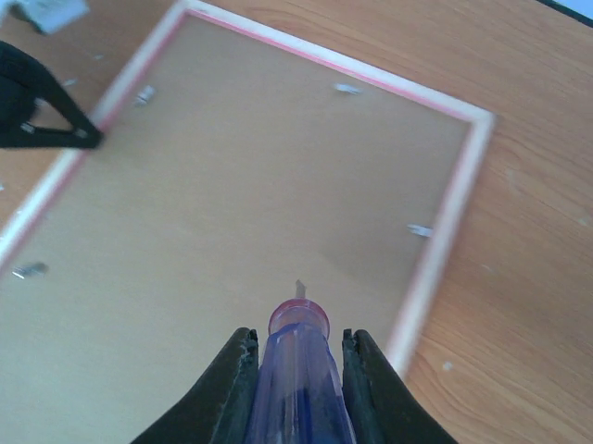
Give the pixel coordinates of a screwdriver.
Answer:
(298, 370)

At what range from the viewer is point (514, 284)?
0.981 ft

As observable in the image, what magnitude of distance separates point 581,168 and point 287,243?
0.280m

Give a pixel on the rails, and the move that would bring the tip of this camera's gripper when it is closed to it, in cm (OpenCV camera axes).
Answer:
(347, 89), offset (4.9, -16.0, 25.6)

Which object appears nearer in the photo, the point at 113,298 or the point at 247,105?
the point at 113,298

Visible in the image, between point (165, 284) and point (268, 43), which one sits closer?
point (165, 284)

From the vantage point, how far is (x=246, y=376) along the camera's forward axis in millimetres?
68

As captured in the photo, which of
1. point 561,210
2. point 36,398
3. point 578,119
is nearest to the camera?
point 36,398

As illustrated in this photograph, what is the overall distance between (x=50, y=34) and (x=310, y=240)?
34.4cm

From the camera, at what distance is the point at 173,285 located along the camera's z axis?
296 mm

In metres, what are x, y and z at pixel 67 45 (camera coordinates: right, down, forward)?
(-0.234, -0.179, 0.366)

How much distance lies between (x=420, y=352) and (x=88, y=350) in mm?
262

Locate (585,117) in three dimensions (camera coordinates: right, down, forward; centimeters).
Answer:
(28.0, -9.9, 34.7)

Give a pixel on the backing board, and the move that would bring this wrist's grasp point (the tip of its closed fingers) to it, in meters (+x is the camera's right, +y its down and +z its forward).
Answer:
[232,185], offset (-0.058, -0.063, 0.224)

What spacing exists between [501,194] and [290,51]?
0.245 meters

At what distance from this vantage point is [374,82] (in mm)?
355

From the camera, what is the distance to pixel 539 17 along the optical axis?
387mm

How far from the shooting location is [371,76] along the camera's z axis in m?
0.357

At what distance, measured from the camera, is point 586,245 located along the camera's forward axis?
30.9 cm

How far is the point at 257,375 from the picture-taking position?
0.069 meters
